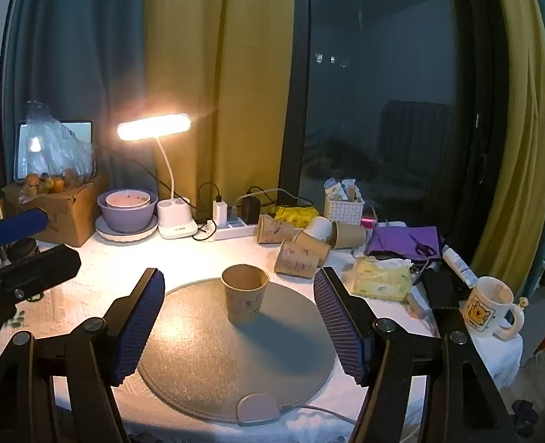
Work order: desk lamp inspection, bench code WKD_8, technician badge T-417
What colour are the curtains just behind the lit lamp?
They are yellow.

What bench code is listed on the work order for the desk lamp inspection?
WKD_8

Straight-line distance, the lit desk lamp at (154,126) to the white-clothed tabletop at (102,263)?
31.5 centimetres

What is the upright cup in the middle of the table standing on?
It is standing on a round grey mat.

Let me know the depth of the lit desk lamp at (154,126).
47.8 centimetres

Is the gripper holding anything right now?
No, its jaws are open and nothing is held between them.

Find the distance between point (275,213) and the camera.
75.7 centimetres

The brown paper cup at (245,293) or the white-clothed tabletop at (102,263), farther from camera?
The white-clothed tabletop

